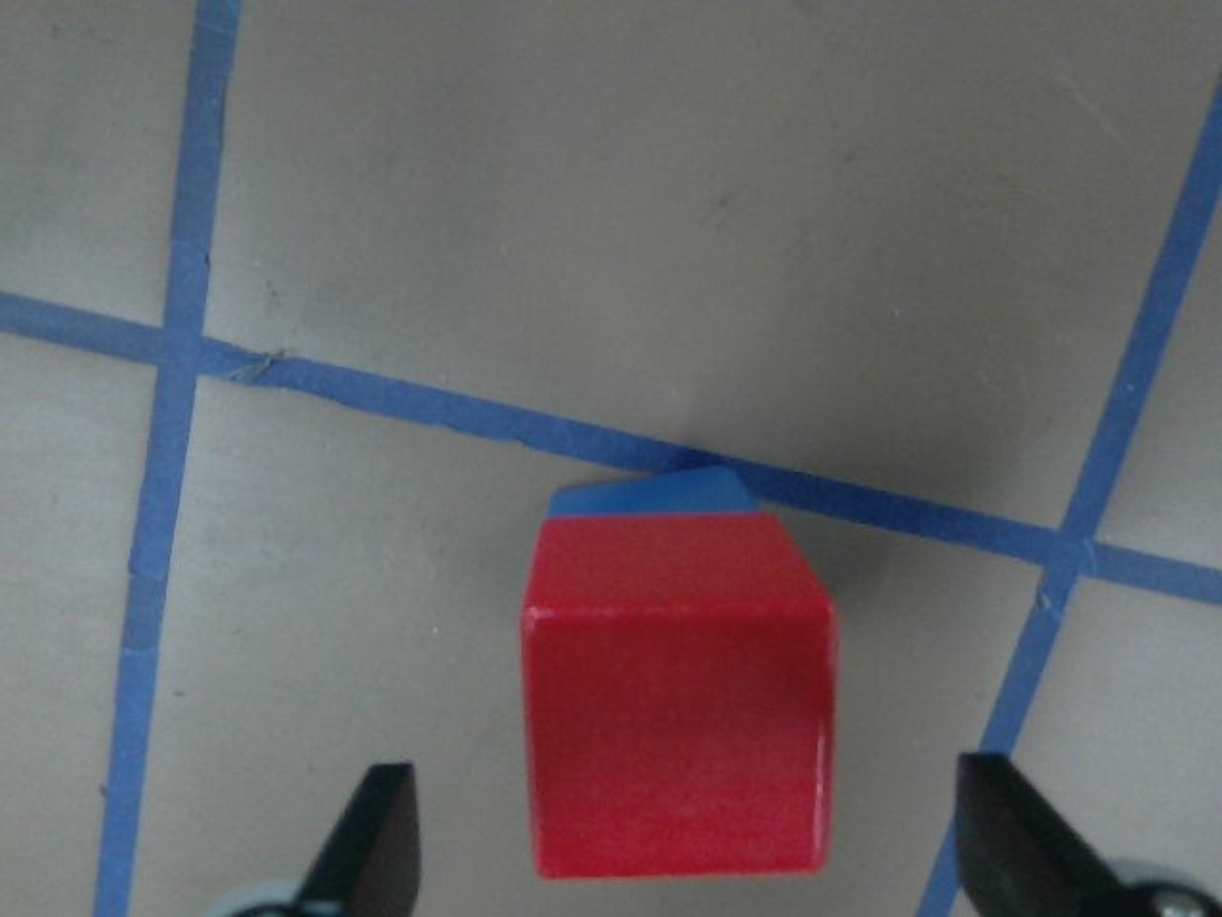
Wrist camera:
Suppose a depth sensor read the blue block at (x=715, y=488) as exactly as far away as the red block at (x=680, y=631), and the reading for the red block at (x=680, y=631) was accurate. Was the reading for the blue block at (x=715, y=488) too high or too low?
too low
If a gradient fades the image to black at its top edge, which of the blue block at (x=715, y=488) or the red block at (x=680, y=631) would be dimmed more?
the blue block
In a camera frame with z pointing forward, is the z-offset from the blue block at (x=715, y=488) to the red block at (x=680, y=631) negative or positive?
negative
